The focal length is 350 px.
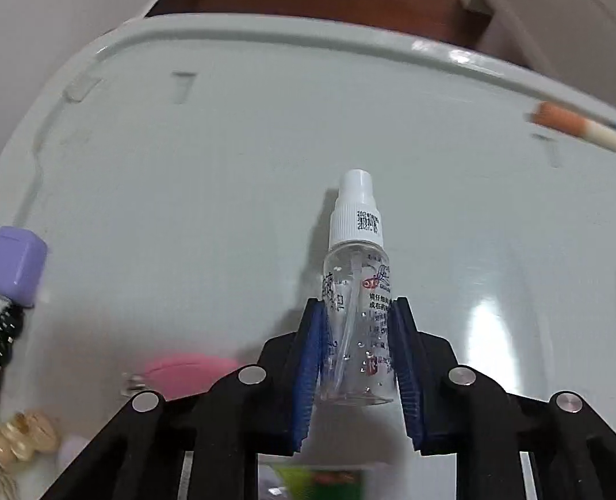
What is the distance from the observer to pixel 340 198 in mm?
145

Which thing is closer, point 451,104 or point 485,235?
point 485,235

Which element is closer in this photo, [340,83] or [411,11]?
[340,83]

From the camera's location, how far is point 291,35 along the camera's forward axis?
19.6 cm

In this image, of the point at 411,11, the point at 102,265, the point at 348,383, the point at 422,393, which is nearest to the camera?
the point at 422,393

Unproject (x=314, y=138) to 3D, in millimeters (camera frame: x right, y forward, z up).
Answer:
(3, 167, 55)

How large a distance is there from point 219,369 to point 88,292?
0.068m

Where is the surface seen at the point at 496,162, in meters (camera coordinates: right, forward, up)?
(0.104, 0.171, 0.048)

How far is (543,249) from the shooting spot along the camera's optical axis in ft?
0.495

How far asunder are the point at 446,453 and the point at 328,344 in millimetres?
52

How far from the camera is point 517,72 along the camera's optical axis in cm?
20.0

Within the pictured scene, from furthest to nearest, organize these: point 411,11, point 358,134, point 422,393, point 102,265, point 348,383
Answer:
1. point 411,11
2. point 358,134
3. point 102,265
4. point 348,383
5. point 422,393

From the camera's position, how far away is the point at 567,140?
0.185m

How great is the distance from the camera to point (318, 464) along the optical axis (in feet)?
0.350

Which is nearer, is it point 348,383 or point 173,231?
point 348,383

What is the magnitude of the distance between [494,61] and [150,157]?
0.763ft

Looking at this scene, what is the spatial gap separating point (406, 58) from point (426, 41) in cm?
2.5

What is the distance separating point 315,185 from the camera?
0.156 metres

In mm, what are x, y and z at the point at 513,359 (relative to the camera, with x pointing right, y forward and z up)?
(86, 127, -49)

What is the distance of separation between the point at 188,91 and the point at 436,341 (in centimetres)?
17.5

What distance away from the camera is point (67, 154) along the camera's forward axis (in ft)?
0.505

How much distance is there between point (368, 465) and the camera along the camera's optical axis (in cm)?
10.8

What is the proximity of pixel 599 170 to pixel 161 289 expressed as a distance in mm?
270
